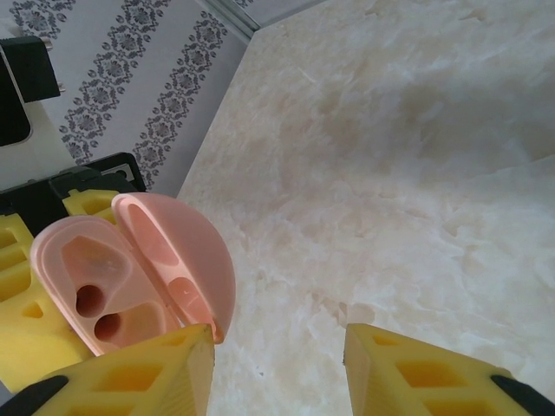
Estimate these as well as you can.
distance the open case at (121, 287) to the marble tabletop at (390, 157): 30.3 cm
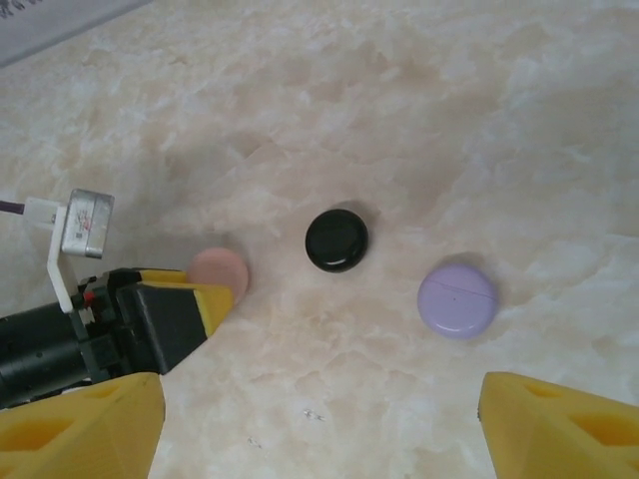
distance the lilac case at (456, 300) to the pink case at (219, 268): 18.1 cm
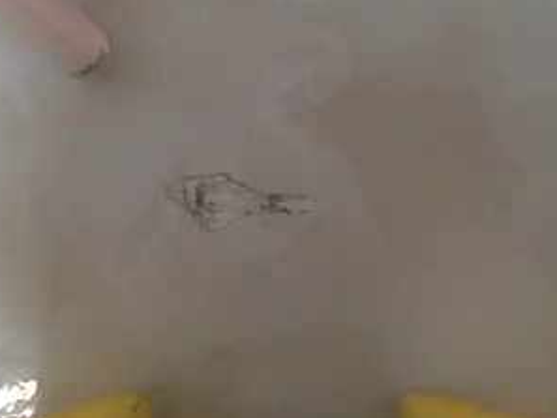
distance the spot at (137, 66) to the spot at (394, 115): 2.9 cm
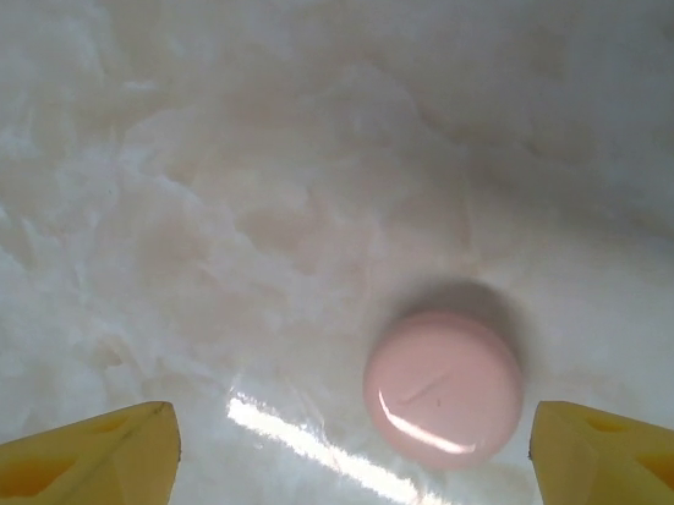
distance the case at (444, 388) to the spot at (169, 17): 16.3 cm
